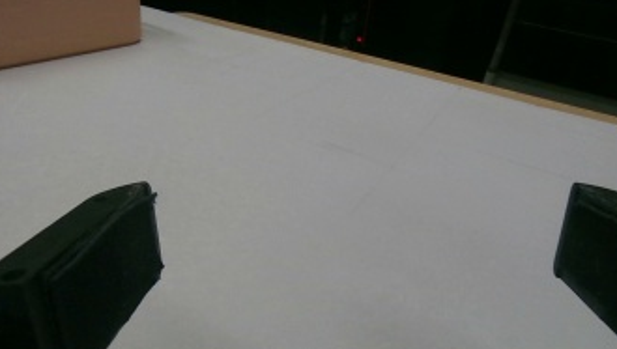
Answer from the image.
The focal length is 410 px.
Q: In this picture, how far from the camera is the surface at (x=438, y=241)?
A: Roughly 21.8 cm.
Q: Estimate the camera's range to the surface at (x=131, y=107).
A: Roughly 33.1 cm.
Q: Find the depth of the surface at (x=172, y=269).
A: Roughly 18.5 cm.
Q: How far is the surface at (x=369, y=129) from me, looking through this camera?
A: Roughly 33.2 cm.
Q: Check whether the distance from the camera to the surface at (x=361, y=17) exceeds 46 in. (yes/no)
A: Yes.
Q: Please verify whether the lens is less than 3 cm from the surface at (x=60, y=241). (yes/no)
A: No.
